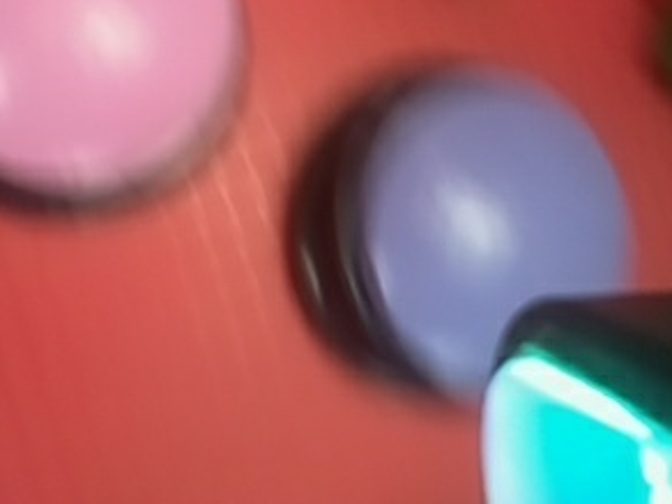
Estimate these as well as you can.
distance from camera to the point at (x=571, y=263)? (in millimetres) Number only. 192
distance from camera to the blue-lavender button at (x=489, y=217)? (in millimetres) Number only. 183
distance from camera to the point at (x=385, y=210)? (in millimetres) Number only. 176
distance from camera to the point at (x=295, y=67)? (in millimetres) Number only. 201
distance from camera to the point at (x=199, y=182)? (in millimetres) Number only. 193
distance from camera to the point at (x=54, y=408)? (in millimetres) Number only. 182
